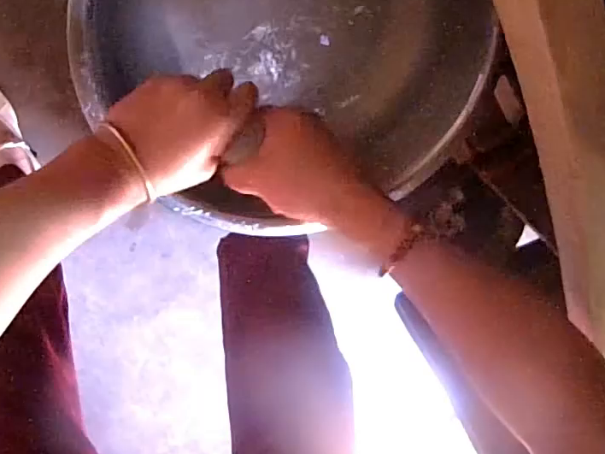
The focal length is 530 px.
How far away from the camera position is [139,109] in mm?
321

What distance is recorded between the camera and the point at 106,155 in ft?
0.98

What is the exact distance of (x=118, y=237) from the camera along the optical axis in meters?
1.03

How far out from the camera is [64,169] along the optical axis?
27.5cm

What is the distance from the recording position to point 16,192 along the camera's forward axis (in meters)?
0.25

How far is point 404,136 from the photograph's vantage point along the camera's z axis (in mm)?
503

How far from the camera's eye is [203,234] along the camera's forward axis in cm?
106.8
